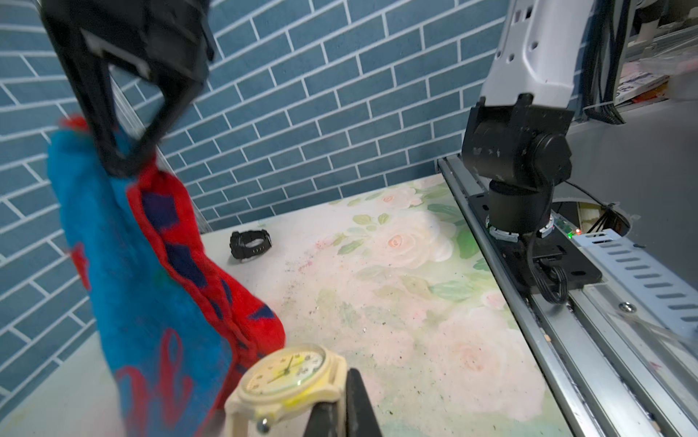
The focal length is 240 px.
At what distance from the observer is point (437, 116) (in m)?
0.529

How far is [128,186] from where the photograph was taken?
0.152 m

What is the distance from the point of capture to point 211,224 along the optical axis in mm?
778

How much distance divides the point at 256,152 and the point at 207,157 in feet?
0.473

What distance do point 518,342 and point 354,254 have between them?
23.1 cm

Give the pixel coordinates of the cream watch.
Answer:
(291,374)

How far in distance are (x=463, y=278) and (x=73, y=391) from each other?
55.9 centimetres

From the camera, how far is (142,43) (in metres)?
0.114

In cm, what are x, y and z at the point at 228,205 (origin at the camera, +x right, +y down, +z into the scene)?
(-33.8, -8.0, 73.4)

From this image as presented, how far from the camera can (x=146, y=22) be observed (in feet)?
0.361

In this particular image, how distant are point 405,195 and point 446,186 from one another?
0.078m

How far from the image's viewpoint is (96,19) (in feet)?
0.363

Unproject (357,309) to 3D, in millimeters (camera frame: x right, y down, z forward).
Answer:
(20, 87, 304)

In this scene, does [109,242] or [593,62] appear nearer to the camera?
[109,242]

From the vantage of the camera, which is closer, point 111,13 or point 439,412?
point 111,13

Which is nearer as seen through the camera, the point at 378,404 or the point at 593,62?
the point at 378,404

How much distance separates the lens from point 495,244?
0.997 feet

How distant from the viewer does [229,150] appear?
0.640 meters
